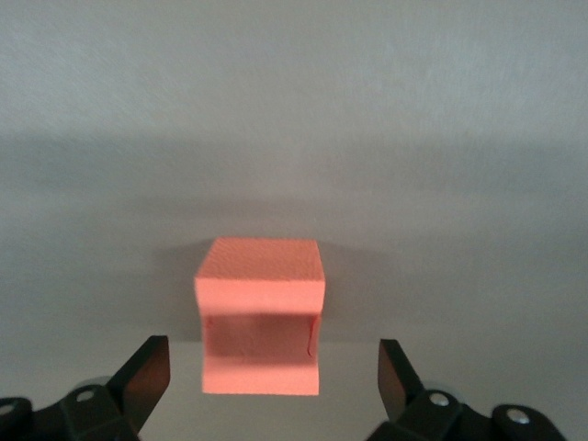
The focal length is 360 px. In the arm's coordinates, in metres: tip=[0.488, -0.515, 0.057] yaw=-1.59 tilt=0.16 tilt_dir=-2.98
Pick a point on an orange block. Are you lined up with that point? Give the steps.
Orange block: at (262, 317)
Where the gripper would land: (274, 359)
Gap right in the image ≈ -0.004 m
Gap up in the image ≈ 0.021 m
Image right, in the arm's axes = (cos(yaw), sin(yaw)) = (cos(-1.59), sin(-1.59)) = (-0.019, -1.000)
Image up, in the arm's axes = (-sin(yaw), cos(yaw)) = (1.000, -0.019)
Move = gap right * image right + gap up * image up = -0.004 * (-0.019, -1.000) + 0.021 * (1.000, -0.019) = (0.021, 0.004) m
New position = tip + move = (0.488, -0.515) + (0.021, 0.004) = (0.509, -0.511) m
Length of the move = sqrt(0.021^2 + 0.004^2) = 0.021 m
Lined up (within 0.02 m)? 0.021 >= 0.02, so no
